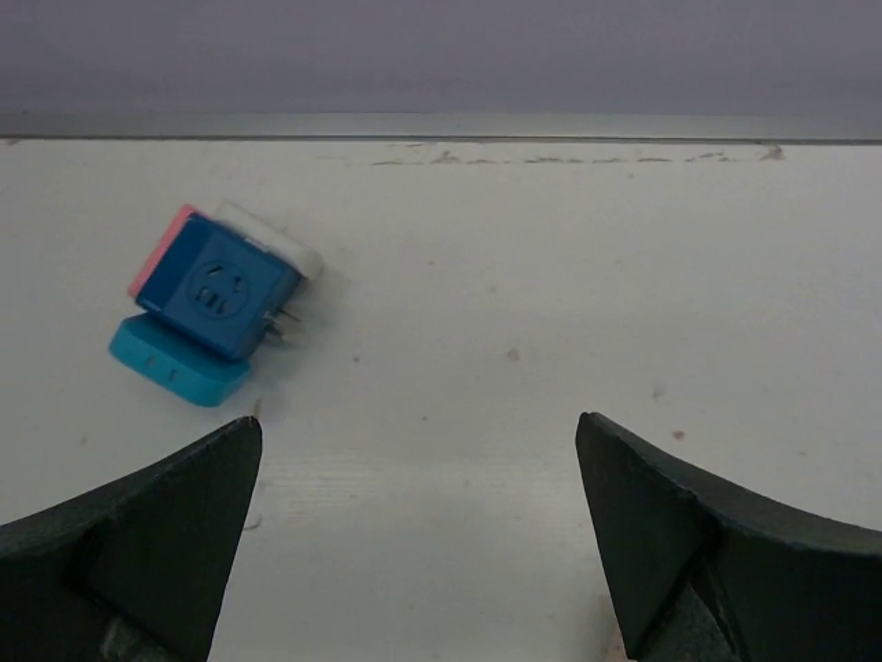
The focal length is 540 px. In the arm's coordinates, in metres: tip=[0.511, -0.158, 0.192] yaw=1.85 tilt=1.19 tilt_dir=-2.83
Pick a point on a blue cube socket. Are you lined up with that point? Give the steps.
Blue cube socket: pixel (215, 288)
Going straight down, the gripper lands at: (448, 480)
Offset right in the picture ≈ -0.121 m
Offset up in the picture ≈ 0.092 m
Picture right, in the arm's axes = (cos(yaw), sin(yaw)) = (cos(1.85), sin(1.85)) = (-0.276, 0.961)
Picture up, in the arm's axes = (-sin(yaw), cos(yaw)) = (-0.961, -0.276)
Move = offset right × picture right + offset up × picture up = -0.121 × (-0.276, 0.961) + 0.092 × (-0.961, -0.276) = (-0.055, -0.142) m
New position = tip + move = (0.511, -0.158) + (-0.055, -0.142) = (0.456, -0.300) m
Length of the move = √((-0.055)² + (-0.142)²) = 0.152 m
Lined up (within 0.02 m)? 0.152 ≥ 0.02, so no
